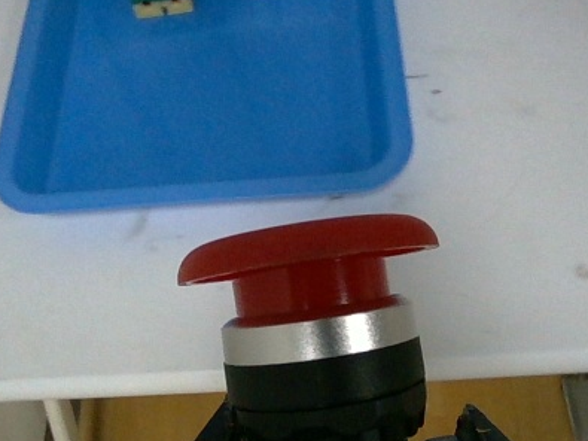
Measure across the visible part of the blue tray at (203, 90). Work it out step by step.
Real span ≈ 26.2 cm
Edges: (17, 61), (401, 61)
Span in the image = 401 - 17 = 384 px
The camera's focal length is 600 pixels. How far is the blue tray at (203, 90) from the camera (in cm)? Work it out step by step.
Depth = focal length × real span / span in the image = 600 × 26.2 / 384 = 40.9 cm
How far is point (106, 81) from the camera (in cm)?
43.5
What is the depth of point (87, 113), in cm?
42.4
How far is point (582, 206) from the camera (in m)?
0.362
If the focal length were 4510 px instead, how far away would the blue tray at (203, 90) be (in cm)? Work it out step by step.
Depth = focal length × real span / span in the image = 4510 × 26.2 / 384 = 307.7 cm
